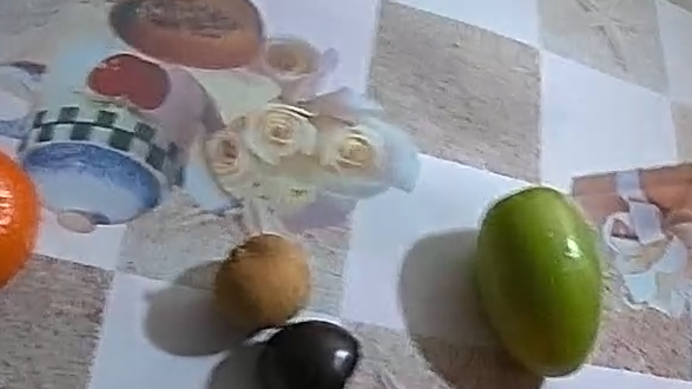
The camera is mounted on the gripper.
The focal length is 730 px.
Let me know whether the green fruit @ (536, 252) exceeds 0.07 metres in width.
=> Nope
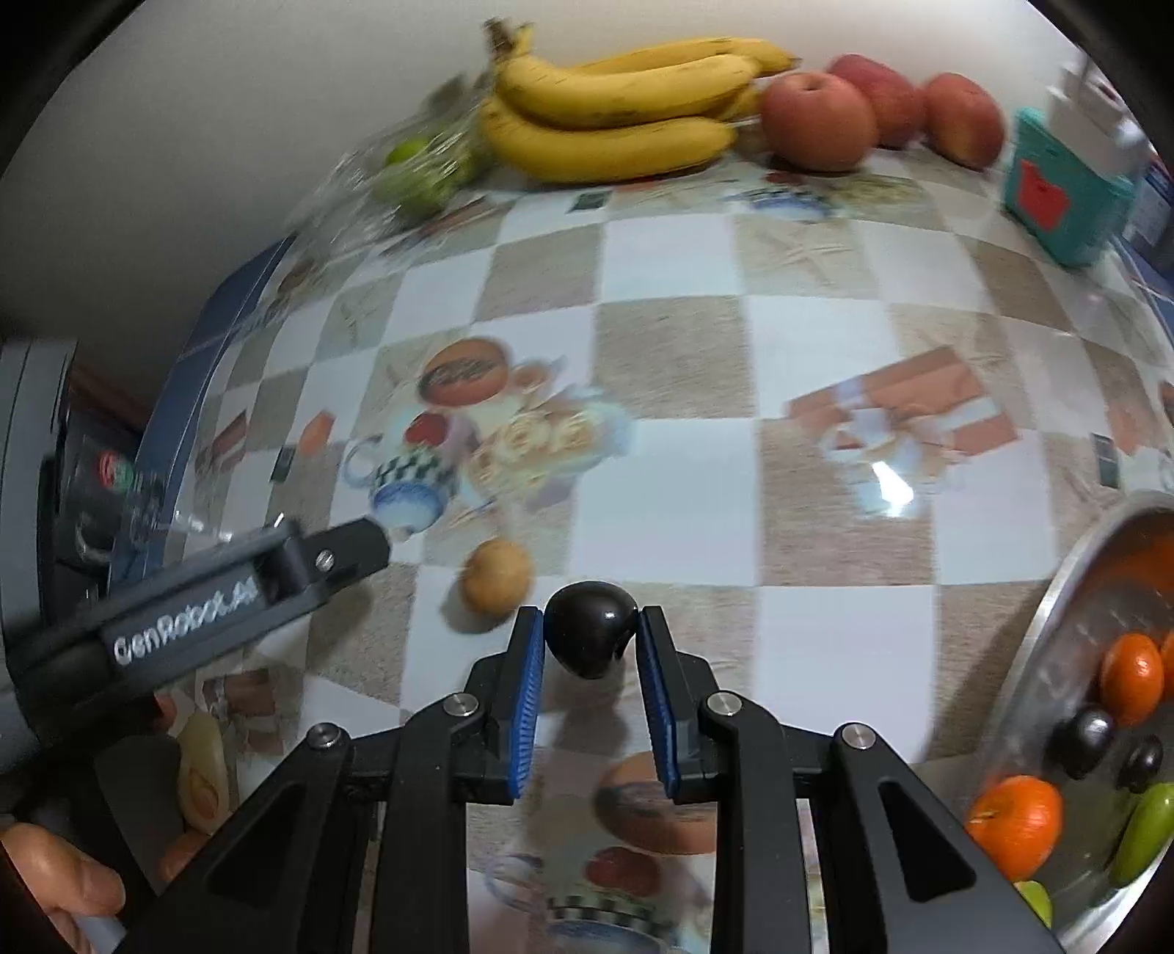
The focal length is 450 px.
Let me know whether the dark glossy fruit @ (588, 621) exceeds 0.01 metres in width.
=> Yep
